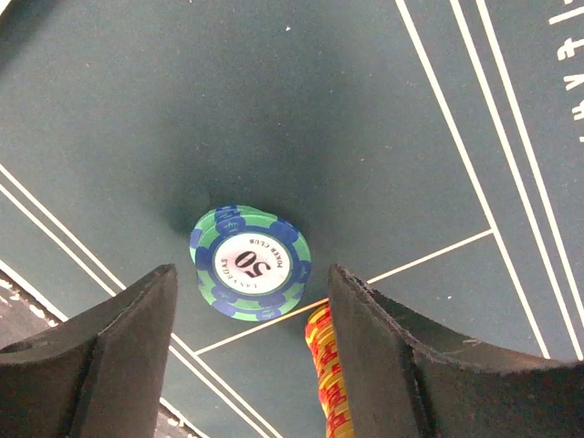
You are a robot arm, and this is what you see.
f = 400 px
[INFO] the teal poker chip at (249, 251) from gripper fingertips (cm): 2
